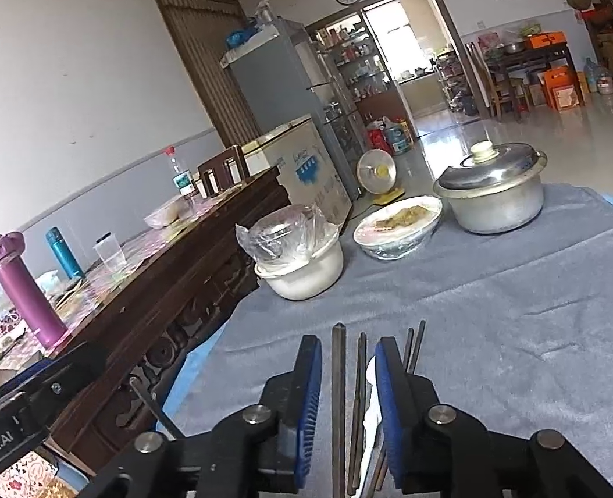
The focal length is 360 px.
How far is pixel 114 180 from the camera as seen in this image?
1745 millimetres

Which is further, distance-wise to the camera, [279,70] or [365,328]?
[279,70]

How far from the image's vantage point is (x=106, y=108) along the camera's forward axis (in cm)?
176.4

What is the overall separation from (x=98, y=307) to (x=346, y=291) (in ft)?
1.495

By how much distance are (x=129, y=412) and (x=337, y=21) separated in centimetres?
493.0

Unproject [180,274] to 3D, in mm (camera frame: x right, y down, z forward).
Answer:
(-267, 52, 720)

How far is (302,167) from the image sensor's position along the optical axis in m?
2.311

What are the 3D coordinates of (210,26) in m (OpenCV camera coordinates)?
(-1.000, -2.166, 2.932)

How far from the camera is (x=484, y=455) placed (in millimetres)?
60

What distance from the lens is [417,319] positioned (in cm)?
47.8

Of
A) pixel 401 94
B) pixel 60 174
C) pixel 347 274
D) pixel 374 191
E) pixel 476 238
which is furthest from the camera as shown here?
pixel 401 94

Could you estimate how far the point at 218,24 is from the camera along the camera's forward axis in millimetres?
3089

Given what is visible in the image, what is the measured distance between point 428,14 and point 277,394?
16.816 ft

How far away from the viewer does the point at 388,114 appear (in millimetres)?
4508

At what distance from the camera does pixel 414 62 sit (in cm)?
428.5

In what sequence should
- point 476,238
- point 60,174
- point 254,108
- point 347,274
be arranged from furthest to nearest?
point 254,108
point 60,174
point 347,274
point 476,238

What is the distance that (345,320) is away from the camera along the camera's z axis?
0.564 meters

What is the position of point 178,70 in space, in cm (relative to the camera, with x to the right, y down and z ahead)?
(-102.9, -138.0, 242.6)

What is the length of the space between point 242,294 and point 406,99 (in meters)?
4.634

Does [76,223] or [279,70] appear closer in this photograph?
[76,223]

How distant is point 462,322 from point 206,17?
3658mm

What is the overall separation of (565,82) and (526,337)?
4209mm

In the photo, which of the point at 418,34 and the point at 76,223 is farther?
the point at 418,34
